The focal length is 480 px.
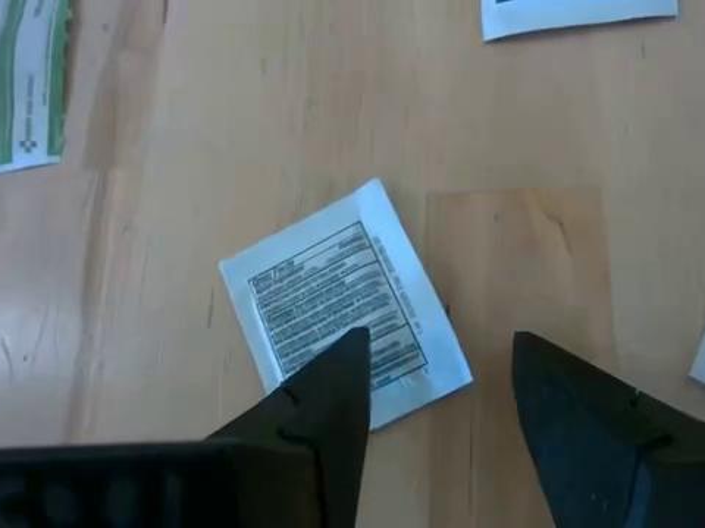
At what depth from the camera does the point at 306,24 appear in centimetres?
14.6

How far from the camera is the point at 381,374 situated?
11.4 cm

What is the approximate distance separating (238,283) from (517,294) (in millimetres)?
73

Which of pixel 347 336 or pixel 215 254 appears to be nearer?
pixel 347 336

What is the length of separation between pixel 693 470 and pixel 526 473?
6.0 cm

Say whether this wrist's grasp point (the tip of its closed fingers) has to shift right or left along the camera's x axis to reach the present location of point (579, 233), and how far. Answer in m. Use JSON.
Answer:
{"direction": "right", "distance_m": 0.032}

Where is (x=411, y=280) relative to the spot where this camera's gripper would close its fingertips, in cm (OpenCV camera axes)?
(-0.7, -1.6, 0.9)

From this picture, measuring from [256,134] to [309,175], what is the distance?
0.02 m

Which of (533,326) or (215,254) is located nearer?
(533,326)

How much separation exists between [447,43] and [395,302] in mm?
74

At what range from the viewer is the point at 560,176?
0.369 ft

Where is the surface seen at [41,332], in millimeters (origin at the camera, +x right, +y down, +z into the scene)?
(-91, 20, 149)

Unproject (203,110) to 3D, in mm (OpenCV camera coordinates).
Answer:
(-45, -47, 150)

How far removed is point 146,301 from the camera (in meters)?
0.14

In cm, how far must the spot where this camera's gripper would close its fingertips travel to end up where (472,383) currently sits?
1.0

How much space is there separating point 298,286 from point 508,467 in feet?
0.22

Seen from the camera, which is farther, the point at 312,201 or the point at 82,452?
the point at 312,201

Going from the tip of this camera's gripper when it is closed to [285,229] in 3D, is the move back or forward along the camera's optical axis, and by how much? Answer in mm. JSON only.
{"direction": "forward", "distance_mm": 24}

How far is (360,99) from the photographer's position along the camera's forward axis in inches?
5.30

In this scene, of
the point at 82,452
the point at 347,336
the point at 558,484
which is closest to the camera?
the point at 82,452

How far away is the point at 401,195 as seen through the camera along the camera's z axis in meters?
0.12

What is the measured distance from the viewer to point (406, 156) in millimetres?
126

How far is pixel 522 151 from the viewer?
0.383 feet

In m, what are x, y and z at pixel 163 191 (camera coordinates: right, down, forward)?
(-0.056, -0.022, 0.148)

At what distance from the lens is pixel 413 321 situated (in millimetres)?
114

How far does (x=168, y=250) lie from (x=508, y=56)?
109mm

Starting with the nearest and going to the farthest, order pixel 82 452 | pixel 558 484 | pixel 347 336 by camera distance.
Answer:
pixel 82 452 → pixel 558 484 → pixel 347 336
